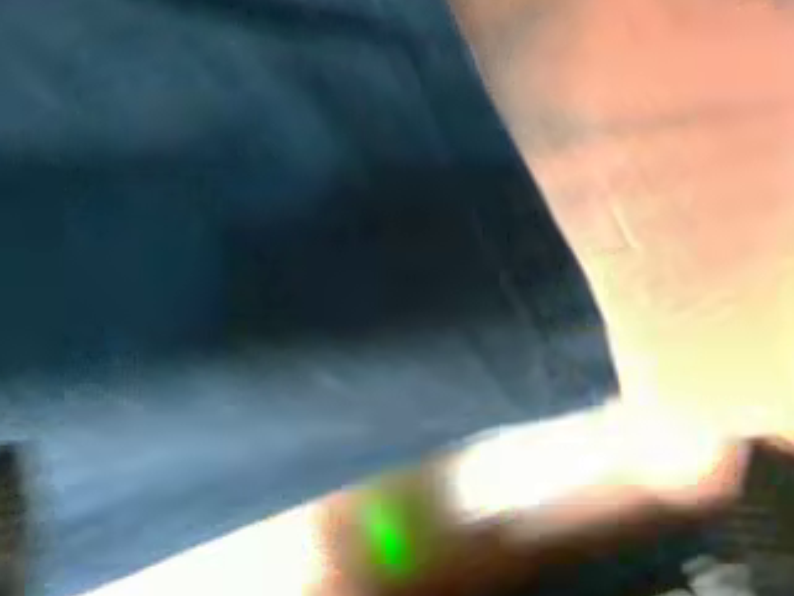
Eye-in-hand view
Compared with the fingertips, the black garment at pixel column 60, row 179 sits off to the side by 73 mm to the left.
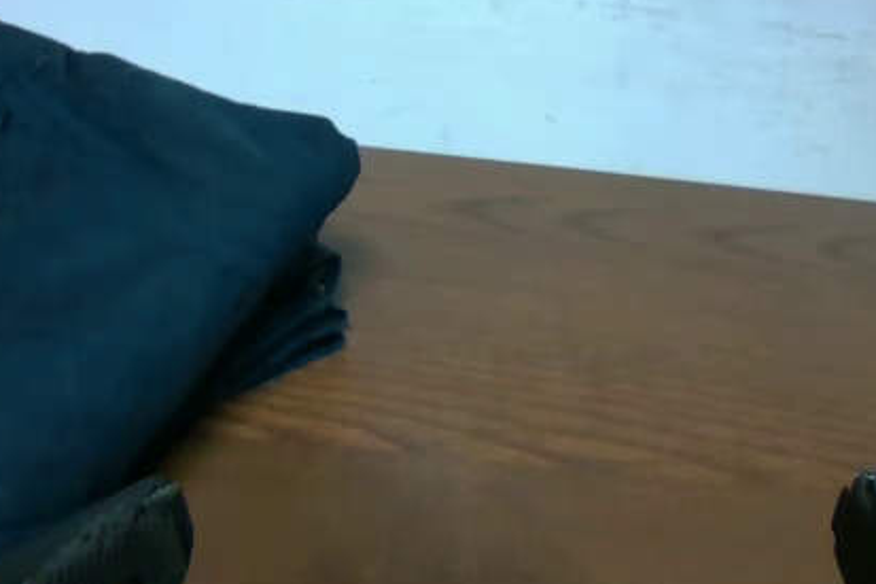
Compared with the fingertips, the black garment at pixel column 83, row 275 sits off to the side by 170 mm to the left.
